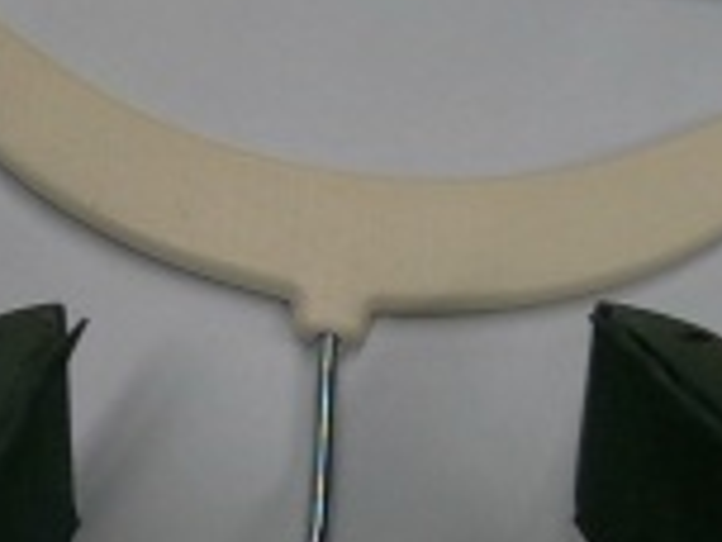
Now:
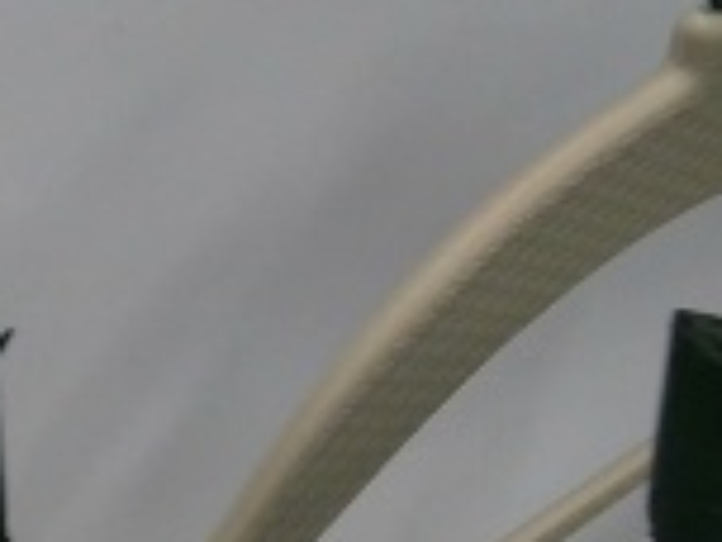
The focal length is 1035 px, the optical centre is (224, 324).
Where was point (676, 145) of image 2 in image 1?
moved
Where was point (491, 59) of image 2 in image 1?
out of view
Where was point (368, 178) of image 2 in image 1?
out of view
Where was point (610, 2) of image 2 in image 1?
out of view
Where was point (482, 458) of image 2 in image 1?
out of view
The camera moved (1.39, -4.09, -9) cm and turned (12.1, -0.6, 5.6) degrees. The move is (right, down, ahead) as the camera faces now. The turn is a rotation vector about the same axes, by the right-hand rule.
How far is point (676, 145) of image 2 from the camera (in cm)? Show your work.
Same point in image 1: it moved, so can't triangulate
Depth by eye ≈ 11.1 cm
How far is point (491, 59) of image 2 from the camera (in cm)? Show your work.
Same point in image 1: out of view, so can't triangulate
Depth by eye ≈ 33.8 cm
